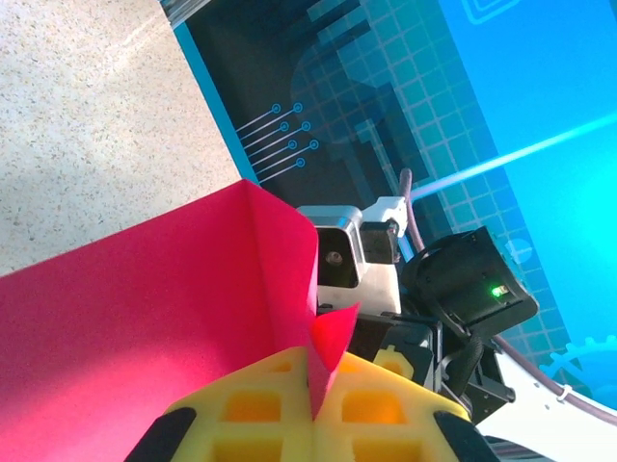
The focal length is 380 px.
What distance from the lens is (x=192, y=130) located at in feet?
1.973

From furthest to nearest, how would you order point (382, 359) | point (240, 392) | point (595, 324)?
point (595, 324) > point (382, 359) > point (240, 392)

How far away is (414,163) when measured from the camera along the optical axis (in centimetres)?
64.8

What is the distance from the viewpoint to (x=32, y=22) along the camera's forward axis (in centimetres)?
40.9

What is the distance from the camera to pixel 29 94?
0.376 meters

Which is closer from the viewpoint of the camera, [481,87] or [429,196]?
[481,87]

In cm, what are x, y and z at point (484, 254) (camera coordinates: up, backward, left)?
(-1.6, -24.4, -11.5)

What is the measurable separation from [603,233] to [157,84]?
28.05 inches

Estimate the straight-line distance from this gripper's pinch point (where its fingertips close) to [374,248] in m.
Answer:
0.110

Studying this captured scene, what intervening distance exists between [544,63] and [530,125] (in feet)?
0.290

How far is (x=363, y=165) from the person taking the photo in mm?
682

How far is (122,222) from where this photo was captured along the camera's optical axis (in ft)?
1.381

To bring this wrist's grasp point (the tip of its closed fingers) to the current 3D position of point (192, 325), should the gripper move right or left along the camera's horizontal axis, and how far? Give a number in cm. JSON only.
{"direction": "left", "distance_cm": 4.1}

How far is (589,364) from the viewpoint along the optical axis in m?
0.618

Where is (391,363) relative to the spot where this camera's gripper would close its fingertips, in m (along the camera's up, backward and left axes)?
(-0.027, -0.080, -0.037)

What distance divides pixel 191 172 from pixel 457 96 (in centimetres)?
43.5

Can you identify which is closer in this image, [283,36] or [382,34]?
[382,34]

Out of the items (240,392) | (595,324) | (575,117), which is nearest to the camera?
(240,392)

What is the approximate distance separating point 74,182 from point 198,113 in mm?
294

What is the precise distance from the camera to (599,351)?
1.989 feet

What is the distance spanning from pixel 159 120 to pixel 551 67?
574 millimetres

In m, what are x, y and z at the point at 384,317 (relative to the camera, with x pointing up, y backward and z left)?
(-0.048, -0.209, -0.042)

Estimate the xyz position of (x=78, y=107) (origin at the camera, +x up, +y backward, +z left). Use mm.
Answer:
(141, -423, 262)

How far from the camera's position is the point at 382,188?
0.679 m

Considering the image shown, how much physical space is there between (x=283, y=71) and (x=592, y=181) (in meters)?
0.536

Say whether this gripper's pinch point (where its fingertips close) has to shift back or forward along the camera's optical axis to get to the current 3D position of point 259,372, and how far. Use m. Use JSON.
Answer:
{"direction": "back", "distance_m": 0.018}
